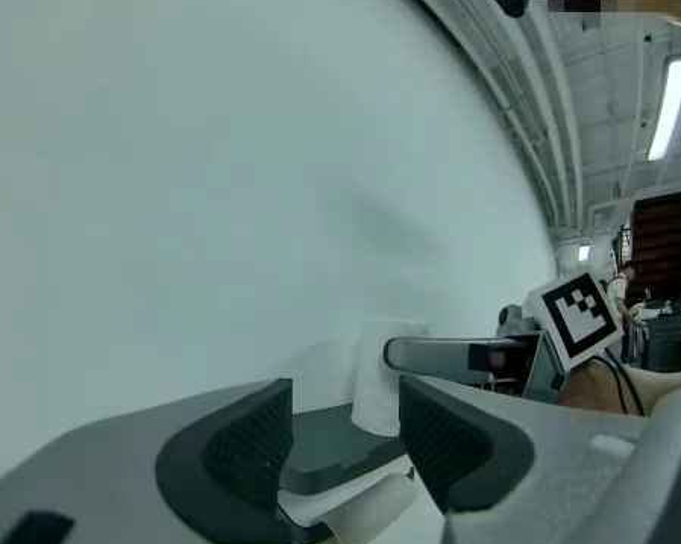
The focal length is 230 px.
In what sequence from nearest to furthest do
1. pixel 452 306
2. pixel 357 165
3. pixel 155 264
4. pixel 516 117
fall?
1. pixel 155 264
2. pixel 357 165
3. pixel 452 306
4. pixel 516 117

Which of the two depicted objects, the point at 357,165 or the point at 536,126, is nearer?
the point at 357,165

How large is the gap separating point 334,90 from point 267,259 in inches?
10.73

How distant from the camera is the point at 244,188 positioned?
197 millimetres

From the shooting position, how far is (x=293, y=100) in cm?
23.6

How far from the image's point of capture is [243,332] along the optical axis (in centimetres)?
18.5

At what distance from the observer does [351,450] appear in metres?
0.145

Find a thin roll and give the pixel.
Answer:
[366,517]

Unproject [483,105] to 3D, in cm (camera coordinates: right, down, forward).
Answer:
(81.9, -96.2, 99.3)

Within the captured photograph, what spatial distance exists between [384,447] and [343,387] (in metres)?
0.096

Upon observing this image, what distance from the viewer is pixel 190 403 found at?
0.239 ft

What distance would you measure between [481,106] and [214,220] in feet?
4.750

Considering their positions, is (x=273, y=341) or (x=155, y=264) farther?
(x=273, y=341)

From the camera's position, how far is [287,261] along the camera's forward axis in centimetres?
21.7

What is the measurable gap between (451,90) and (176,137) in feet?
3.039

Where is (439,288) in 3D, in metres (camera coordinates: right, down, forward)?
(0.174, 0.031, 0.384)

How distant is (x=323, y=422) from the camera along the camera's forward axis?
19.4 centimetres

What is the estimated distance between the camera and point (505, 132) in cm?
136.4
